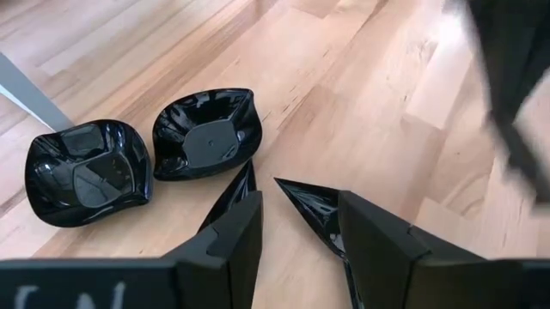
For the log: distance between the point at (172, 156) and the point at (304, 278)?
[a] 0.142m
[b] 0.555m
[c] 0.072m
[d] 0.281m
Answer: a
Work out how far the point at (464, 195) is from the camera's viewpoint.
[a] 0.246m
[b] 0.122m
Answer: a
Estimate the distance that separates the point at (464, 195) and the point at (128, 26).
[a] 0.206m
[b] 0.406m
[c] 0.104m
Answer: b
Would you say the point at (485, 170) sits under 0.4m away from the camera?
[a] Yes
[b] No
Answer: a
